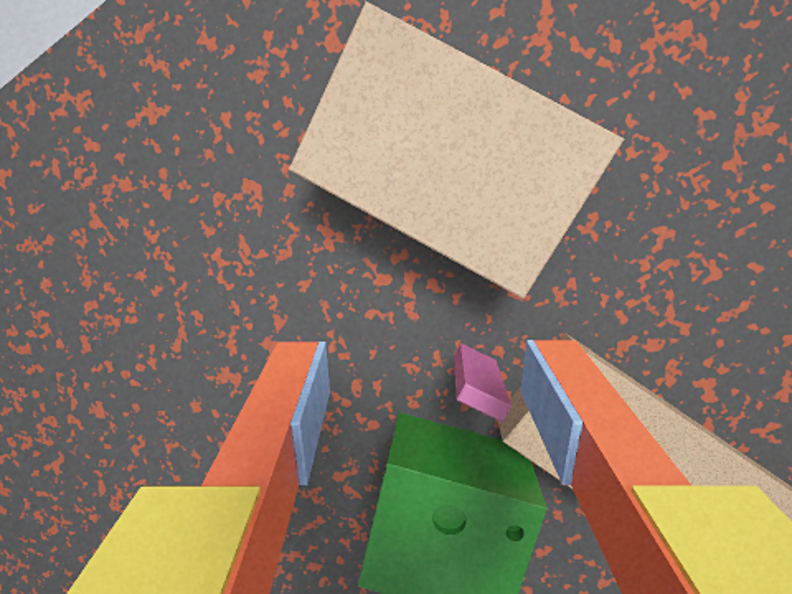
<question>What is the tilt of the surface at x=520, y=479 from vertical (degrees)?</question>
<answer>0</answer>
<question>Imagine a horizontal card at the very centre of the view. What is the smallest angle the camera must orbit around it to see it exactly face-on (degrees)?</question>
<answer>13</answer>
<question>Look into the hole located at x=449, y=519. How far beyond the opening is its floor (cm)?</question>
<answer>0.4</answer>
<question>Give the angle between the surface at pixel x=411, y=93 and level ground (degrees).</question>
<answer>0</answer>
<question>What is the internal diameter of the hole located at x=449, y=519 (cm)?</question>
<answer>1.6</answer>
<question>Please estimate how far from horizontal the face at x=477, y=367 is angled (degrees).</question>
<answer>90</answer>
